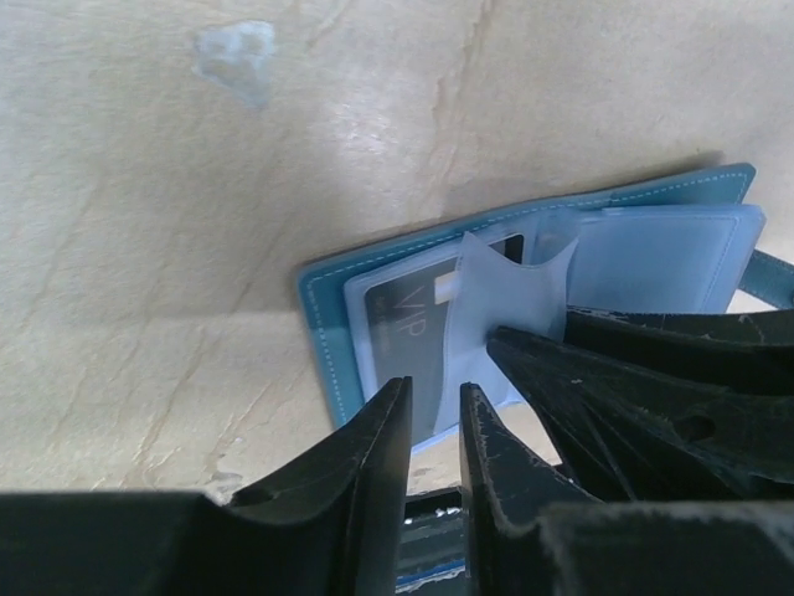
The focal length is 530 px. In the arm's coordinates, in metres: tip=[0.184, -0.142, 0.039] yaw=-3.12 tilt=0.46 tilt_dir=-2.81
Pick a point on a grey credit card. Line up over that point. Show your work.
Grey credit card: at (406, 303)
Where the gripper would land: (401, 330)
Gap right in the picture ≈ 0.002 m
Gap up in the picture ≈ 0.009 m
Picture right, in the arm's axes = (cos(yaw), sin(yaw)) = (cos(-3.12), sin(-3.12)) = (-1.000, -0.022)
Picture up, in the arm's axes = (-sin(yaw), cos(yaw)) = (0.022, -1.000)
Move = gap right × picture right + gap up × picture up = 0.002 × (-1.000, -0.022) + 0.009 × (0.022, -1.000) = (-0.002, -0.009) m
New position = tip + move = (0.184, -0.142) + (-0.002, -0.009) = (0.182, -0.151) m
Distance to move = √((-0.002)² + (-0.009)²) = 0.009 m
Already lined up (within 0.02 m)? 0.009 < 0.02, so yes
